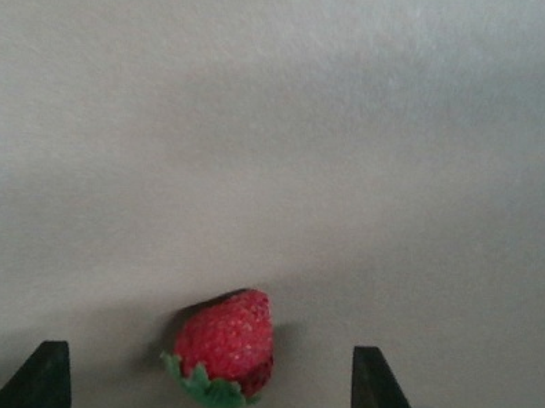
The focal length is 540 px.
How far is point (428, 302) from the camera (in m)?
0.179
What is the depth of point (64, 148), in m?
0.159
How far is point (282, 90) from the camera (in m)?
0.166
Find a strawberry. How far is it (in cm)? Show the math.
Pixel: (220, 359)
Edges: (205, 308), (250, 402)
Apparent span = √((250 - 205)² + (402 - 308)²) = 104 px
Physical span ≈ 3.0 cm
Distance = focal length × physical span / apparent span = 540 × 3.0 / 104 = 15.6 cm
